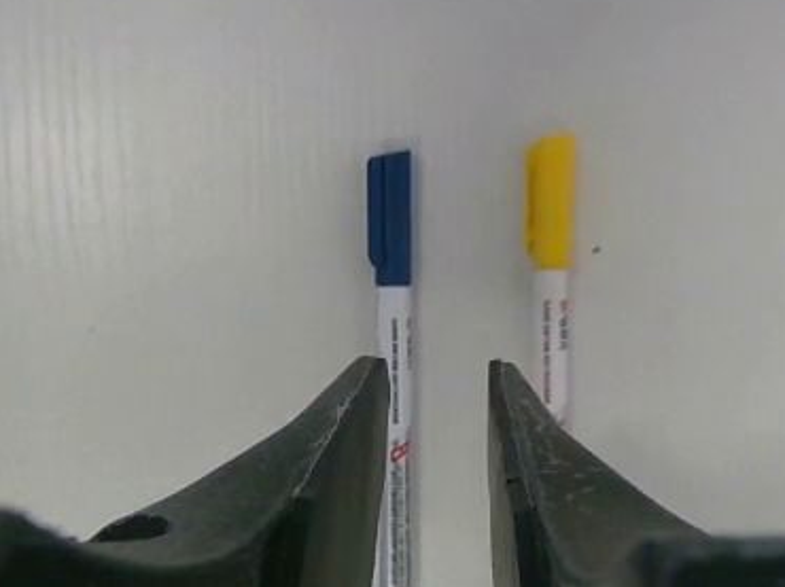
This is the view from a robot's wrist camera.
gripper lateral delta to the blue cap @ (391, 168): Left by 0.026 m
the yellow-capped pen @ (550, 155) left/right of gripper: Right
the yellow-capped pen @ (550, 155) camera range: 0.250 m
